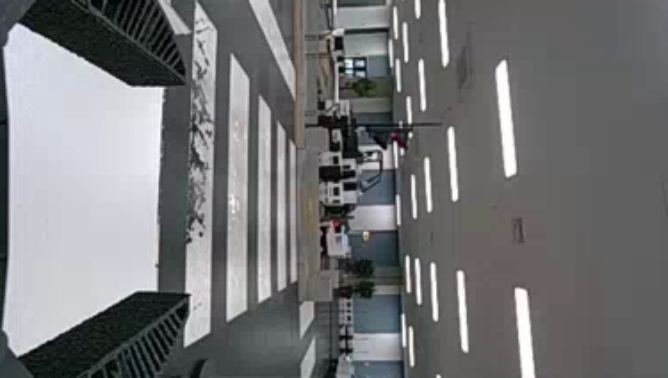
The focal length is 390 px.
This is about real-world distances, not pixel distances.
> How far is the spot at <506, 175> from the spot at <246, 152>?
~9.1 feet
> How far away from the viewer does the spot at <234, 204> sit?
~10.8 feet
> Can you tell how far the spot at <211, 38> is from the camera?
~9.4 feet
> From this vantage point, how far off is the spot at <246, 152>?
~12.3 feet
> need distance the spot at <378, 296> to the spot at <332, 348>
~8.1 feet
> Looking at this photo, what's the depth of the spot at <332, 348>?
~43.1 feet
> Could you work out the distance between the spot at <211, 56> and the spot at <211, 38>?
~0.5 feet
